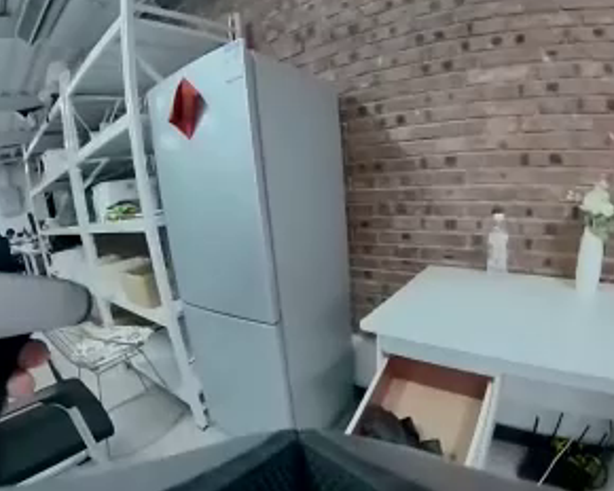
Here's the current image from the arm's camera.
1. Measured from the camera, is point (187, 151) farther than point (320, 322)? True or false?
false
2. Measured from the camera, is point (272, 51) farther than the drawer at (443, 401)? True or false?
true
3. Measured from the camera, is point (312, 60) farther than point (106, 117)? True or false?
false
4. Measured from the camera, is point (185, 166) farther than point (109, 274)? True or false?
false
